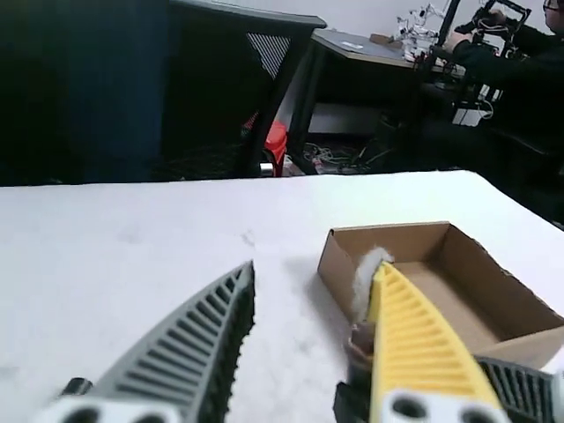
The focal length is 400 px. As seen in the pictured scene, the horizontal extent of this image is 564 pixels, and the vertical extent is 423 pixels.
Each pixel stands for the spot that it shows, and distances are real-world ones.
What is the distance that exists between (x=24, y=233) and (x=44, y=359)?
0.118 m

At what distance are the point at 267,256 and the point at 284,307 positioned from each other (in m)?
0.057

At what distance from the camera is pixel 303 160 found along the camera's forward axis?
1.847 meters

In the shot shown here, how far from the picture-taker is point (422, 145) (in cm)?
163.1

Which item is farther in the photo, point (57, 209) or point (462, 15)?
point (462, 15)

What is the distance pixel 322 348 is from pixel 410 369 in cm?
22.1

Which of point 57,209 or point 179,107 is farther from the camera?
point 179,107

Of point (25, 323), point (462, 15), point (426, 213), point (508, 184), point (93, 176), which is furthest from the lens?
point (462, 15)

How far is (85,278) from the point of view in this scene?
0.292 metres

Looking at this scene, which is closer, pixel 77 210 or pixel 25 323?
pixel 25 323

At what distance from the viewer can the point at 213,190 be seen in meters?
0.426

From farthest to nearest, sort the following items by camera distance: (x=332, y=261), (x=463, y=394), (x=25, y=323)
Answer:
(x=332, y=261)
(x=25, y=323)
(x=463, y=394)

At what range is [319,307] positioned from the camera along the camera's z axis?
326 millimetres

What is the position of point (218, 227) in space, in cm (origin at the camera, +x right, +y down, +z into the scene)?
(-5.4, 2.1, 37.7)

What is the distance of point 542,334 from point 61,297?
33.7cm

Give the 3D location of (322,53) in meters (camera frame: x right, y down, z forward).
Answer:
(0.205, -0.663, 1.742)

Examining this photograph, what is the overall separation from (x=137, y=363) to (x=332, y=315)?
0.253 metres

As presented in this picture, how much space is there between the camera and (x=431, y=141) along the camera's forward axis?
159.5 cm

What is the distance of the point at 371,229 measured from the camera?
1.180ft

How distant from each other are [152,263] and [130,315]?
0.052 metres

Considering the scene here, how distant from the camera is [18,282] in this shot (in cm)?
27.6

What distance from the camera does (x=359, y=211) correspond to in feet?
1.539

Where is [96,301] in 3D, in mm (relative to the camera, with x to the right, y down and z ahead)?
(-123, 66, 278)
